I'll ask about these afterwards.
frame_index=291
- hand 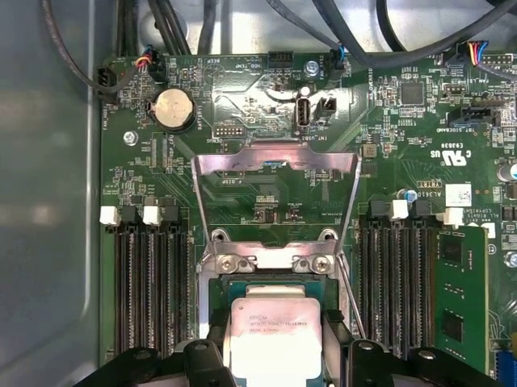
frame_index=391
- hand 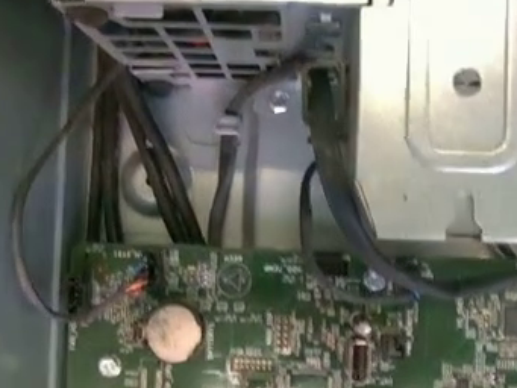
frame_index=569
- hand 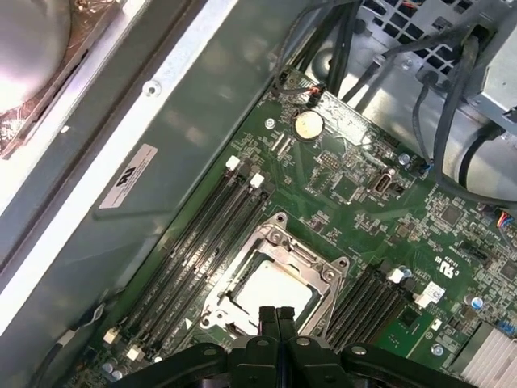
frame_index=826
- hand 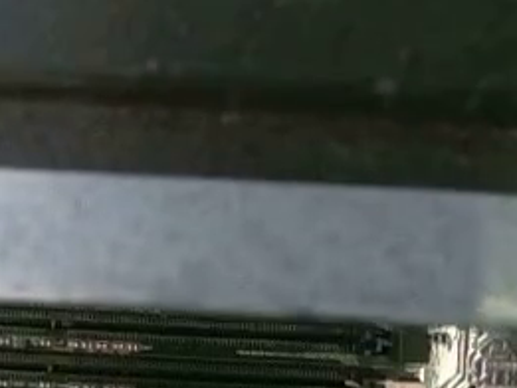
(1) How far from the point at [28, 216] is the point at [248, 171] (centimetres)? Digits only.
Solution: 1.1
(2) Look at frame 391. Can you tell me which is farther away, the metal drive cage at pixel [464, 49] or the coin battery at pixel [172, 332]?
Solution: coin battery
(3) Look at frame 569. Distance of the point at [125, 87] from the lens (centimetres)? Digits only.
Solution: 8.5
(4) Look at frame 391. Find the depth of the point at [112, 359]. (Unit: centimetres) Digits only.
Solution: 21.7
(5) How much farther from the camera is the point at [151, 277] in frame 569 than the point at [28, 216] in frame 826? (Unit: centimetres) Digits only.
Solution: 19.4
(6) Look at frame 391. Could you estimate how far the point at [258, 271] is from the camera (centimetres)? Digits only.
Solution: 21.7
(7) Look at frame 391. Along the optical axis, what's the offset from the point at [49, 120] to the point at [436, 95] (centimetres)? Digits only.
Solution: -6.9
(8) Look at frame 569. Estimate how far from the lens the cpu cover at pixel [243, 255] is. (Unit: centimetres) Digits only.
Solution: 23.2
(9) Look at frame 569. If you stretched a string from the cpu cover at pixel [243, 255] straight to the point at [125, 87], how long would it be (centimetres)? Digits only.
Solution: 16.5
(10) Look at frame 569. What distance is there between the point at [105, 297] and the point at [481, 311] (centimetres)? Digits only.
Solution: 26.9
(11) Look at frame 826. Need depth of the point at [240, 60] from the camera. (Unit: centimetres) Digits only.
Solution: 3.9
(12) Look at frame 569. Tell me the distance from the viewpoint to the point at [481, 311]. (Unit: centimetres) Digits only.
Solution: 23.0
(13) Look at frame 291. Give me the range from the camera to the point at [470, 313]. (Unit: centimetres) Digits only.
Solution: 13.3
